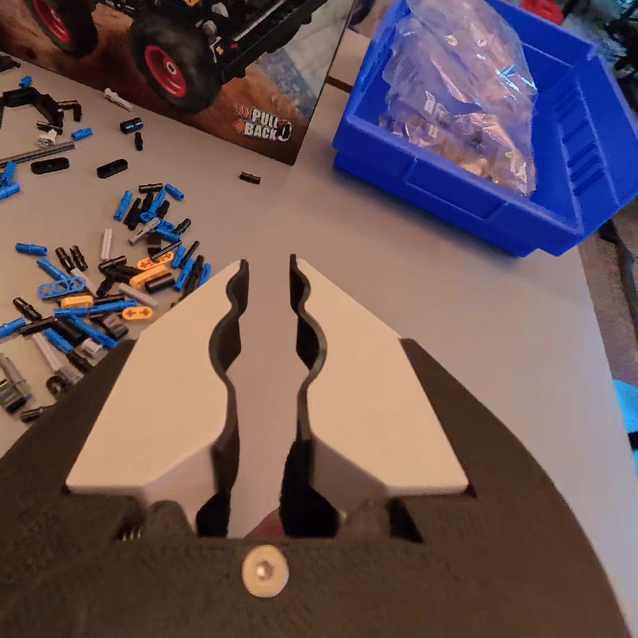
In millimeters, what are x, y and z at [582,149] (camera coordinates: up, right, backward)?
(150, 225, -368)

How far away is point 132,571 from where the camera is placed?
0.158 feet

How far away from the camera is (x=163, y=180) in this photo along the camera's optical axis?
0.27 meters

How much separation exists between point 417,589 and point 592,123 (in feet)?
1.49

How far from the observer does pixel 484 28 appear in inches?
14.09

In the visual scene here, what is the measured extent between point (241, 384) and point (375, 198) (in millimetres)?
212

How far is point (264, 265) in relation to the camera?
0.26 metres

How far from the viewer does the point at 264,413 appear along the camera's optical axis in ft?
0.68

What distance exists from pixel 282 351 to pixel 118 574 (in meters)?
0.18

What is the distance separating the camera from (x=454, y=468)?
0.07 metres

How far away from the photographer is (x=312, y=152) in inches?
13.61

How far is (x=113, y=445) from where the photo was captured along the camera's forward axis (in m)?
0.07

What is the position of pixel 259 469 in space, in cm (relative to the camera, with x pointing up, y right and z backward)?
(-7.3, -3.1, -19.2)

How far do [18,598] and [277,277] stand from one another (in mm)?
222

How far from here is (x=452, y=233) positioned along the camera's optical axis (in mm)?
354

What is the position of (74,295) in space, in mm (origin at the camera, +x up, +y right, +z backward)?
(13, -134, -196)
